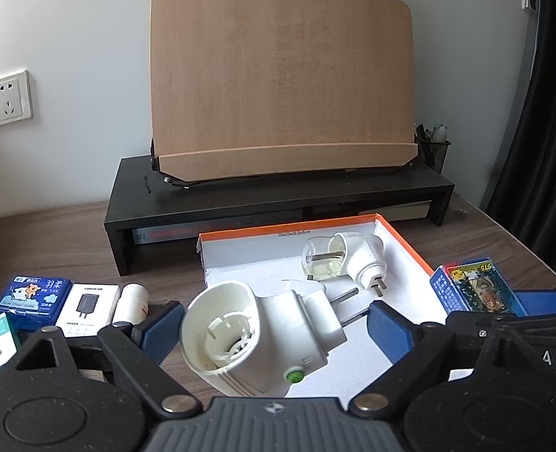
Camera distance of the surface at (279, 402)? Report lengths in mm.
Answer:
61
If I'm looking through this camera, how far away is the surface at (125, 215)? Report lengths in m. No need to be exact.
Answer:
0.33
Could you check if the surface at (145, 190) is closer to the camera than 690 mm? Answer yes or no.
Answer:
Yes.
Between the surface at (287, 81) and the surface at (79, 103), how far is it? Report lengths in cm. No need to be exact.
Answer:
32
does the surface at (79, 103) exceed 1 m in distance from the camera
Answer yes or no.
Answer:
No.
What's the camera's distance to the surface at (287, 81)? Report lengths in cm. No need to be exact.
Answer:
39
